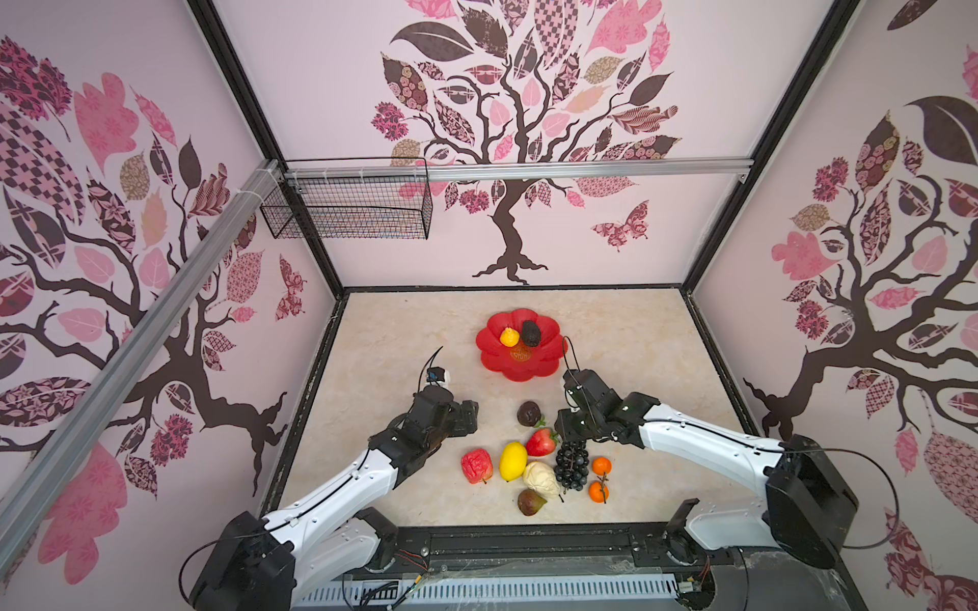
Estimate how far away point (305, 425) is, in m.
0.94
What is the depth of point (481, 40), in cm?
75.1
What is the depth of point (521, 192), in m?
1.03
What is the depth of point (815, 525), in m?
0.41
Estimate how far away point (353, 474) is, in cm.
52.8
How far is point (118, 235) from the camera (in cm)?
54.9
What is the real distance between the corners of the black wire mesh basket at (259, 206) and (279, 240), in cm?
8.2
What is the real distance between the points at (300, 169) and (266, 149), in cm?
8.0
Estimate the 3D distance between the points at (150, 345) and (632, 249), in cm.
117.3
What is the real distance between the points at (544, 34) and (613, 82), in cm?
18.2
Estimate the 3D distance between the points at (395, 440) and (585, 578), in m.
0.47
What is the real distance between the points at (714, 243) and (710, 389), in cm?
44.1
